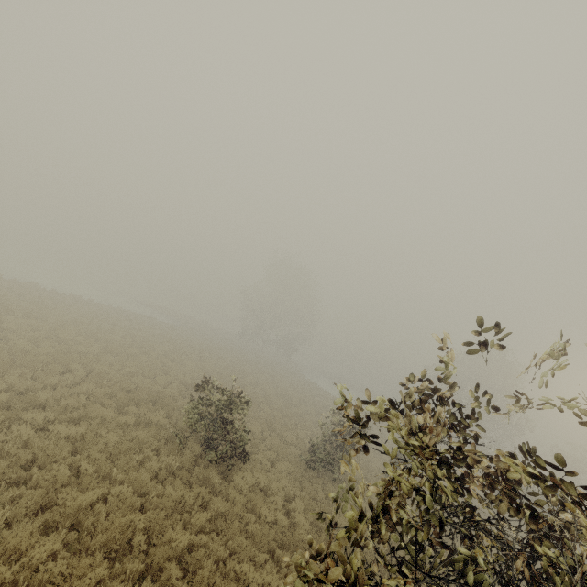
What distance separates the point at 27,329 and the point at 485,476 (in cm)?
2076

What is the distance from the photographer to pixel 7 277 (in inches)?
1083

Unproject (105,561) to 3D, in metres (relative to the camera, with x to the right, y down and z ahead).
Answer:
(-3.63, 5.20, 5.68)

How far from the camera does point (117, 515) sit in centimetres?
693

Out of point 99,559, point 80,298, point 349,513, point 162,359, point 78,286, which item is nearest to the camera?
point 349,513

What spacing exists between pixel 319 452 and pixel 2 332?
16.9m

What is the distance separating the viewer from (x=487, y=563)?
9.94 feet

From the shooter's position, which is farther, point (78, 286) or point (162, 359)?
point (78, 286)

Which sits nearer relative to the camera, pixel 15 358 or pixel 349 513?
pixel 349 513

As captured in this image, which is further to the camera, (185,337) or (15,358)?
(185,337)

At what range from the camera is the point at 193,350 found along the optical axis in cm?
2809

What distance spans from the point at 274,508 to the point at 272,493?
0.90 metres

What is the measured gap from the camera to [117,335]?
2264cm

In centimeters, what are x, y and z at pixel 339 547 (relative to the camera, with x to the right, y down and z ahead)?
(37, 205, 237)

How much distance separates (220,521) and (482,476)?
7.78m

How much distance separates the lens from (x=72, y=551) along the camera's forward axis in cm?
616

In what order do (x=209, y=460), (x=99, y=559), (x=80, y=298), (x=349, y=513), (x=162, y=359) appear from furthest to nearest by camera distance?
(x=80, y=298) > (x=162, y=359) > (x=209, y=460) > (x=99, y=559) > (x=349, y=513)

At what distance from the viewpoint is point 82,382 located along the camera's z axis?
1307 cm

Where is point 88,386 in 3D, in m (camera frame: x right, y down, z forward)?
(-8.63, 3.92, 12.35)

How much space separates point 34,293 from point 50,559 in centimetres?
2590

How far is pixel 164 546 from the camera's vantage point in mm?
6941

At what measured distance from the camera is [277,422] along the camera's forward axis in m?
18.8

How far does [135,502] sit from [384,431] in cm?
2852
